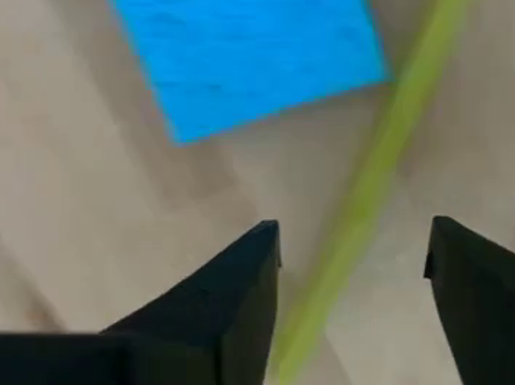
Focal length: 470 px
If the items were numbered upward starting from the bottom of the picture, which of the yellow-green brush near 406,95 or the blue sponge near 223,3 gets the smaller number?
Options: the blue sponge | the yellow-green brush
the yellow-green brush
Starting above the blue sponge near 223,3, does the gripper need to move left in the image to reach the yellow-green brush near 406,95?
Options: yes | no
no
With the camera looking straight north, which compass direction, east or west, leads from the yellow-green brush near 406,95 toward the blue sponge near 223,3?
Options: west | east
west
